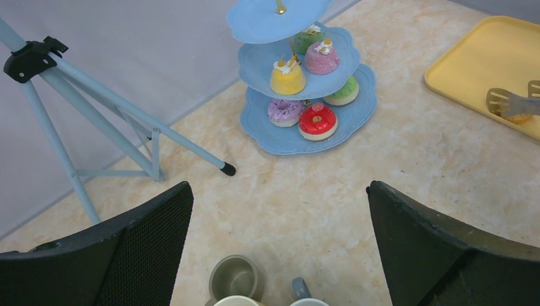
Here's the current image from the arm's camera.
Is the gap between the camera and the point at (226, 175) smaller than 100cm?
yes
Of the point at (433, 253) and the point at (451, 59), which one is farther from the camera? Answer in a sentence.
Of the pair the point at (451, 59) and the point at (433, 253), the one farther out is the point at (451, 59).
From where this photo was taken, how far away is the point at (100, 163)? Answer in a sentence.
Judging by eye, the point at (100, 163) is 68.1cm from the camera.
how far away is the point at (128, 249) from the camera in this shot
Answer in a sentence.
Judging by eye, the point at (128, 249) is 8.8cm from the camera.
